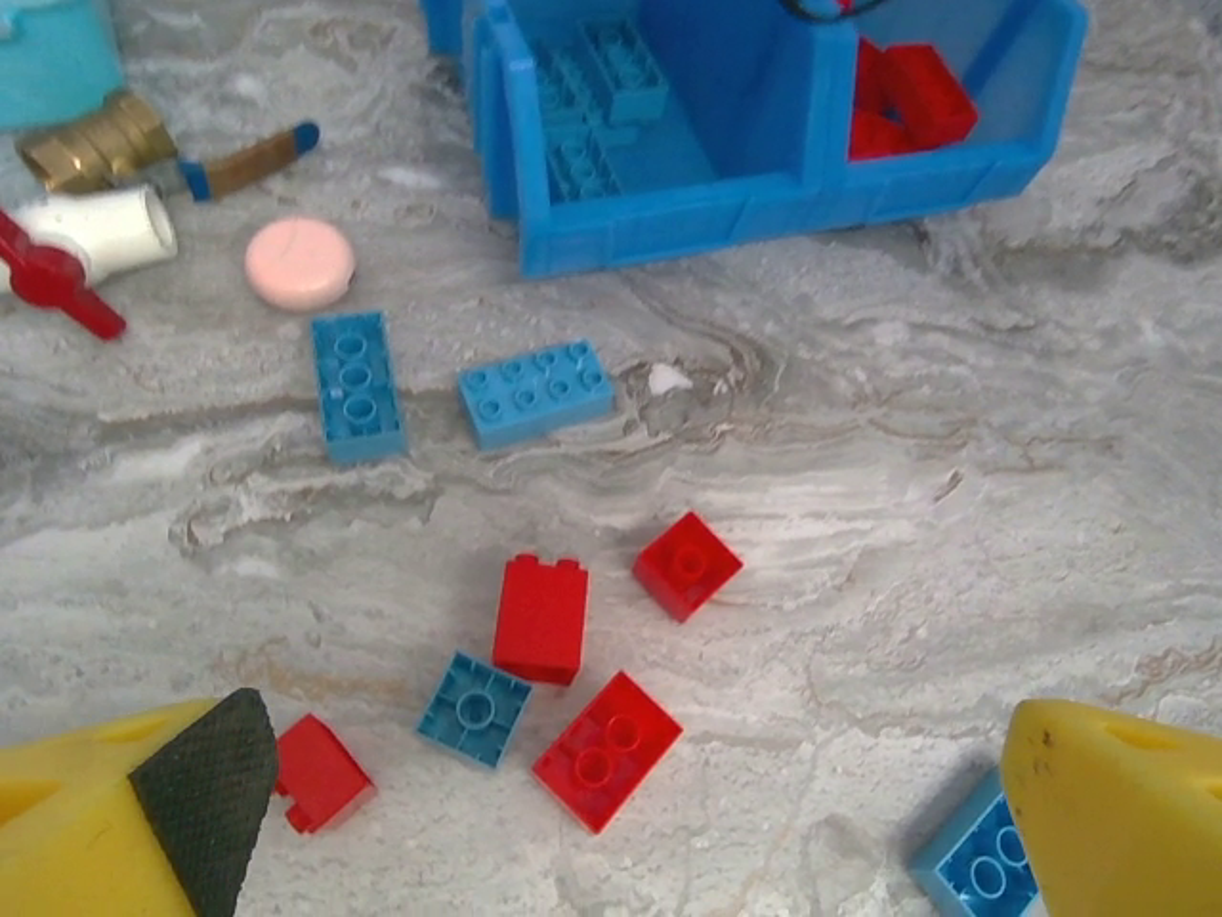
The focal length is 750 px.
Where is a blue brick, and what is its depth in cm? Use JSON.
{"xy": [472, 715], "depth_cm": 27.0}
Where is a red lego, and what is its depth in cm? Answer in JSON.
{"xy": [617, 740], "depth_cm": 27.0}
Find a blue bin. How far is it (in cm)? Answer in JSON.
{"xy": [617, 170], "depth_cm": 42.8}
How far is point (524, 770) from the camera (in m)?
0.28
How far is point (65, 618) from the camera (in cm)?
27.8
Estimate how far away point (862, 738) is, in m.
0.30
